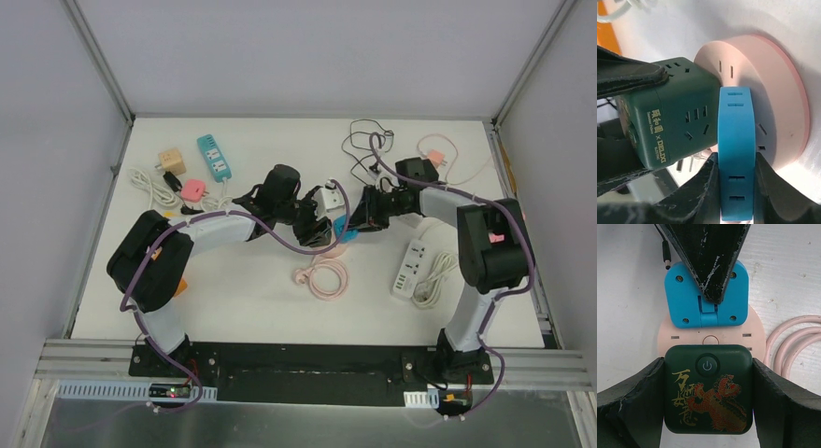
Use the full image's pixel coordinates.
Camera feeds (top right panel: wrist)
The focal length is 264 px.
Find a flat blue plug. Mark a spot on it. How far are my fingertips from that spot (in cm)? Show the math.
Where the fingertips would meet: pixel (738, 156), depth ~ 14.9 cm
Flat blue plug: pixel (736, 128), depth ~ 11.5 cm
Forward = object depth - fingertip depth = 11.5 - 14.9 = -3.4 cm
Right of the fingertips ~ -0.1 cm
Down from the fingertips ~ -1.6 cm
Distance = sqrt(forward**2 + right**2 + down**2) = sqrt((-3.4)**2 + (-0.1)**2 + (-1.6)**2) = 3.8 cm
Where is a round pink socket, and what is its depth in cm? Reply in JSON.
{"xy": [774, 97], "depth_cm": 14.5}
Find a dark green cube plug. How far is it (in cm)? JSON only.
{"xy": [664, 123], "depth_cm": 15.9}
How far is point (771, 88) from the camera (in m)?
0.145
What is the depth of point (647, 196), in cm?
77.6
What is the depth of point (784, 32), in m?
0.156
